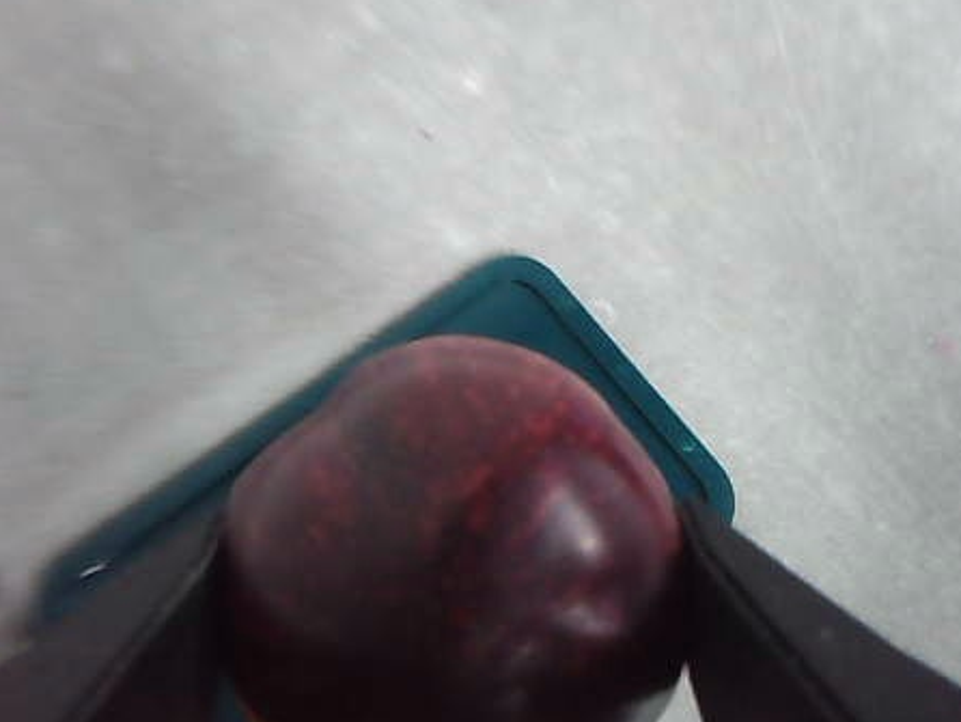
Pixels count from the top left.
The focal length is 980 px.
1. How much left-right adjustment before the fingers are lined up with the tray near column 615, row 358? Give it in centimeters.
7 cm right.
2. From the camera, how far is the plum near column 453, row 589? Give it in centimeters.
10 cm.
3. Forward gap along the gripper's axis between gripper tips and the tray near column 615, row 358? Give it in centimeters.
31 cm.
